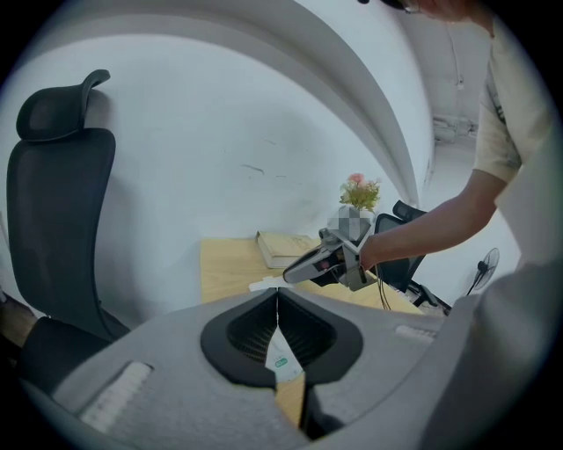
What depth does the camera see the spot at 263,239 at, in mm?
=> 422 mm
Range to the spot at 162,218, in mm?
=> 313 mm
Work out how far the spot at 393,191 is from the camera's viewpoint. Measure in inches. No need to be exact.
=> 43 in
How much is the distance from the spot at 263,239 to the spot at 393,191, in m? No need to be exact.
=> 1.43 m
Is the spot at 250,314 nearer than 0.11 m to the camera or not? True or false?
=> True
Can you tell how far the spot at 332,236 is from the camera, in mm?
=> 239 mm
